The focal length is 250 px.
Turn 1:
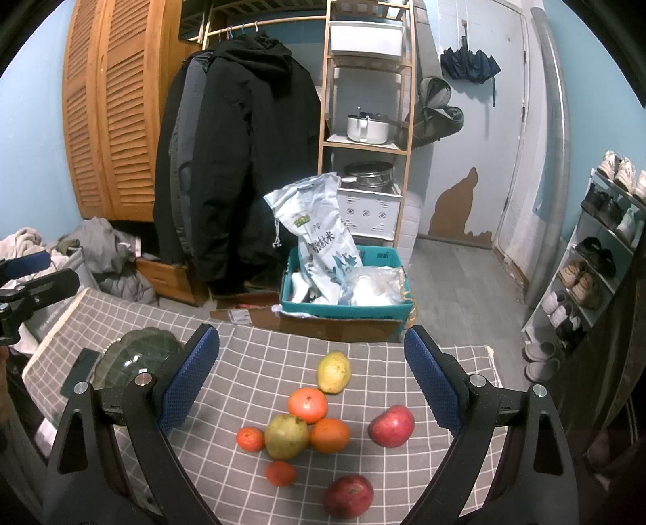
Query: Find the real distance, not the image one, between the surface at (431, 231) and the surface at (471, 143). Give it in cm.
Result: About 69.6 cm
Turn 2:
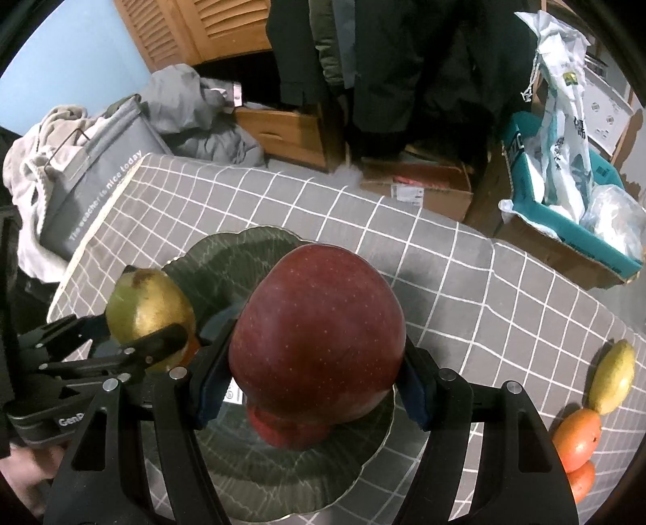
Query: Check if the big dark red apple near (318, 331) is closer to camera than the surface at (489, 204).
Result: Yep
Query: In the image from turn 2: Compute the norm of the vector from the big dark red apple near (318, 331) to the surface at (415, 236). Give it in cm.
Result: About 17.3 cm
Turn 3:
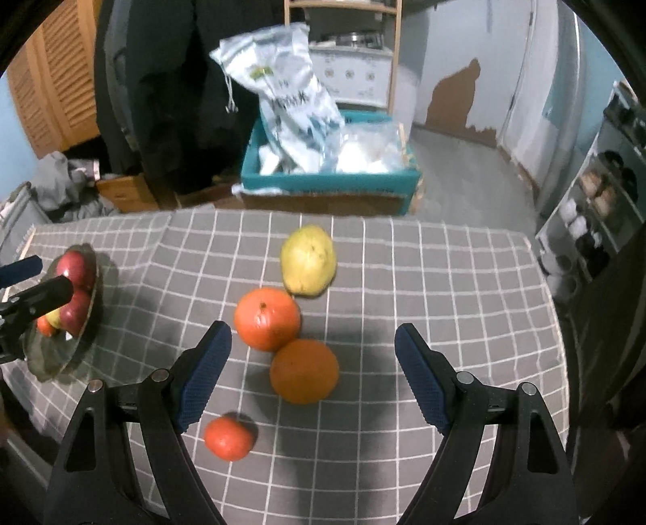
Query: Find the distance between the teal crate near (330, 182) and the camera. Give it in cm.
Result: About 44.0 cm
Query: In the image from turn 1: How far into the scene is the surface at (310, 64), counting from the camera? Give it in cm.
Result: About 82.1 cm
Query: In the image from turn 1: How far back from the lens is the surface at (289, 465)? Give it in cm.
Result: About 26.8 cm
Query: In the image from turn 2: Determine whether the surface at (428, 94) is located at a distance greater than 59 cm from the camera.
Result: Nope
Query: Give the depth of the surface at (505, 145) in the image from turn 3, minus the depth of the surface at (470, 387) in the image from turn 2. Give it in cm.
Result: 112.4 cm
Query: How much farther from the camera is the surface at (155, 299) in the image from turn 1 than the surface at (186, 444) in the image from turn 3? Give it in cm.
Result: 82.4 cm
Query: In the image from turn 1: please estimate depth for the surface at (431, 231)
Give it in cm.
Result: About 163.1 cm
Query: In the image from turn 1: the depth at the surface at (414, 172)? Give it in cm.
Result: About 100.0 cm
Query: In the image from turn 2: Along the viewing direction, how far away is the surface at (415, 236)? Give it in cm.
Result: About 20.8 cm
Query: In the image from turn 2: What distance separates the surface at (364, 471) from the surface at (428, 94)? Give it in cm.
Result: About 55.4 cm
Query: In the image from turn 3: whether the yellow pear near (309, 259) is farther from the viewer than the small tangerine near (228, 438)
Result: Yep
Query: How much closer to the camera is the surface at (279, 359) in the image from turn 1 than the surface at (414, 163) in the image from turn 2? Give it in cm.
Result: 10.2 cm
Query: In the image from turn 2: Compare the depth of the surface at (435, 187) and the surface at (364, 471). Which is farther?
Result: The surface at (435, 187)
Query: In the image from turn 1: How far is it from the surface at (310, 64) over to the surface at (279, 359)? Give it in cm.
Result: About 109.6 cm
